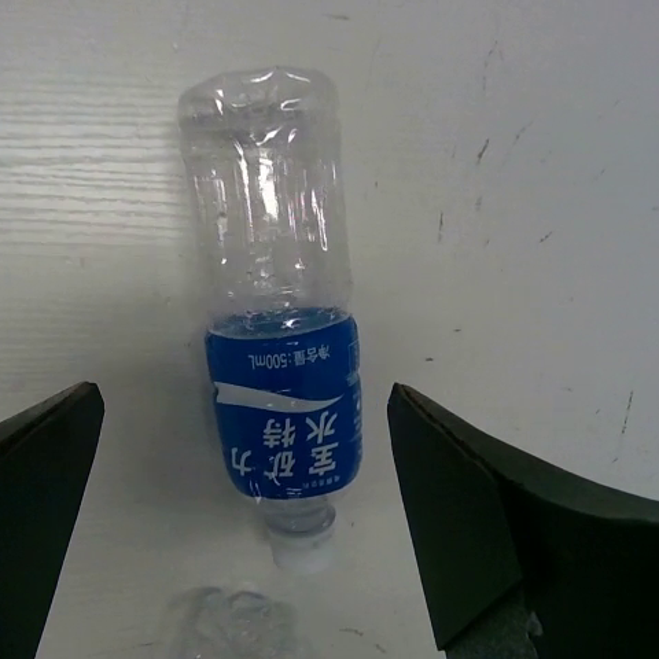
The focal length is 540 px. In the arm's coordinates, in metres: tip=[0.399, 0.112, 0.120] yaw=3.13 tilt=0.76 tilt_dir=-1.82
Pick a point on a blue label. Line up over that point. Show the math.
Blue label: pixel (286, 390)
Spot straight below the gripper: (213, 353)
Error right in the picture ≈ 0.025 m
Error up in the picture ≈ -0.012 m
Picture right, in the arm's axes = (cos(yaw), sin(yaw)) = (cos(3.13), sin(3.13)) = (-1.000, 0.012)
Picture up, in the arm's axes = (-sin(yaw), cos(yaw)) = (-0.012, -1.000)
Move = error right × picture right + error up × picture up = 0.025 × (-1.000, 0.012) + (-0.012) × (-0.012, -1.000) = (-0.025, 0.012) m
Goal = tip + move = (0.399, 0.112) + (-0.025, 0.012) = (0.374, 0.124) m
Distance to move = √((-0.025)² + 0.012²) = 0.028 m
Lined up before moving (within 0.02 m)? 0.028 ≥ 0.02, so no
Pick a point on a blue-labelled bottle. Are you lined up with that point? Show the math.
Blue-labelled bottle: pixel (258, 129)
Spot straight below the gripper: (213, 353)
Error right in the picture ≈ 0.021 m
Error up in the picture ≈ 0.091 m
Picture right, in the arm's axes = (cos(yaw), sin(yaw)) = (cos(3.13), sin(3.13)) = (-1.000, 0.012)
Picture up, in the arm's axes = (-sin(yaw), cos(yaw)) = (-0.012, -1.000)
Move = error right × picture right + error up × picture up = 0.021 × (-1.000, 0.012) + 0.091 × (-0.012, -1.000) = (-0.022, -0.091) m
Goal = tip + move = (0.399, 0.112) + (-0.022, -0.091) = (0.377, 0.021) m
Distance to move = √((-0.022)² + (-0.091)²) = 0.094 m
Lined up (within 0.02 m)? 0.094 ≥ 0.02, so no
